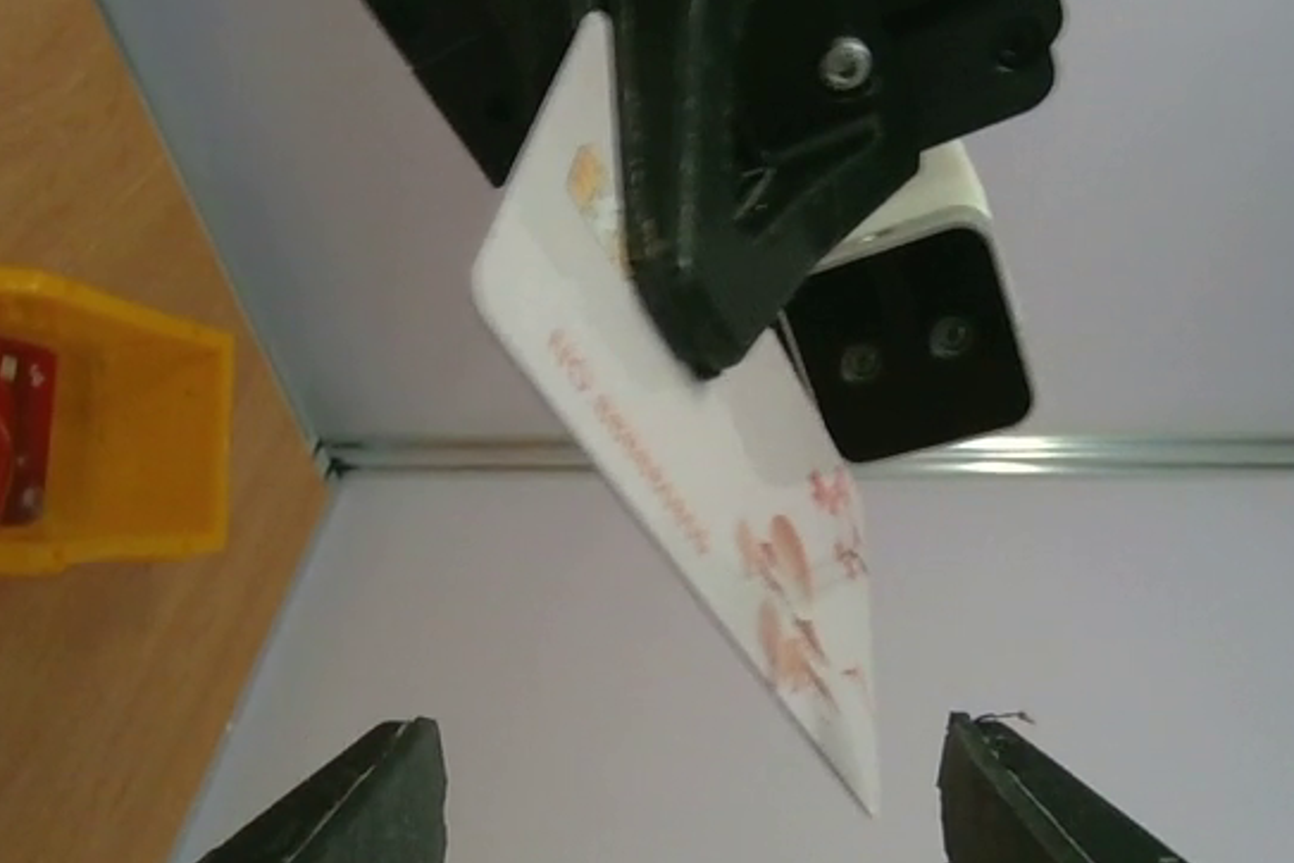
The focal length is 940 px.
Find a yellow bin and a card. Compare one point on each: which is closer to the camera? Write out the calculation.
Yellow bin: pixel (137, 485), depth ≈ 50.0 cm
Card: pixel (725, 466), depth ≈ 9.8 cm
Comparison: 9.8 < 50.0
Answer: card
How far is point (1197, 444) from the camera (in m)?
0.780
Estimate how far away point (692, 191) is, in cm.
9.0
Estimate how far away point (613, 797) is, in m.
0.617
